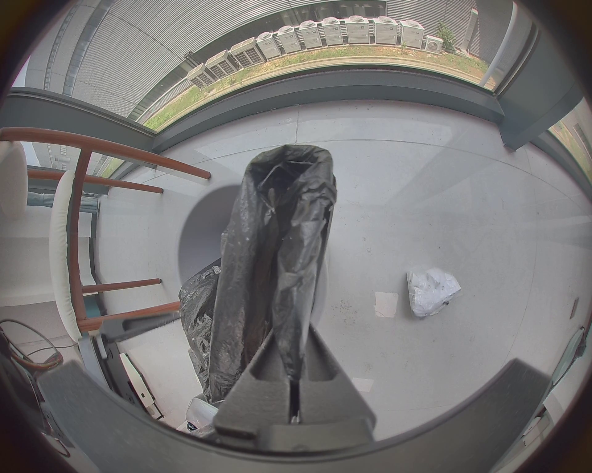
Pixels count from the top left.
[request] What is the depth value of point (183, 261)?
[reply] about 218 millimeters
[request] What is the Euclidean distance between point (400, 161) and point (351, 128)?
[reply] about 150 millimeters
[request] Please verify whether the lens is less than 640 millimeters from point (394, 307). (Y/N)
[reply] Y
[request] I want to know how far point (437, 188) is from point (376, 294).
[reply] about 292 millimeters
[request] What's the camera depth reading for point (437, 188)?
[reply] about 289 millimeters
